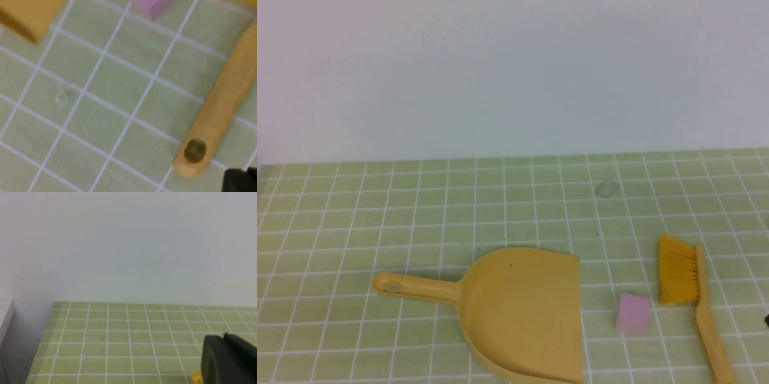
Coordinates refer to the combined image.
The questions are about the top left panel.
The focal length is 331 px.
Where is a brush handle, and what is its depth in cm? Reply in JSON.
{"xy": [195, 155], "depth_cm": 27.1}
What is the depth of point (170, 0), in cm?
27.5
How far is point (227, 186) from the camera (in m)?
0.111
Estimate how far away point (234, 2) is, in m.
0.269
